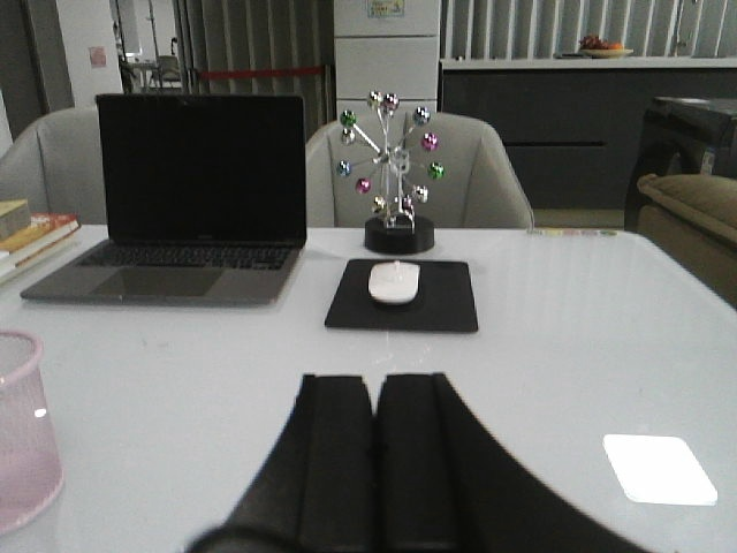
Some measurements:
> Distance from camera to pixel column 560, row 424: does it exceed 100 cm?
No
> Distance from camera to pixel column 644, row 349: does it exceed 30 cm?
Yes
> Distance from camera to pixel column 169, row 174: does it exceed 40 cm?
Yes
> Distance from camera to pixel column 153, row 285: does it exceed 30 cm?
Yes
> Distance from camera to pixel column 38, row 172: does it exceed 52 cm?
Yes
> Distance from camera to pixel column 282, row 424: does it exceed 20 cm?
Yes
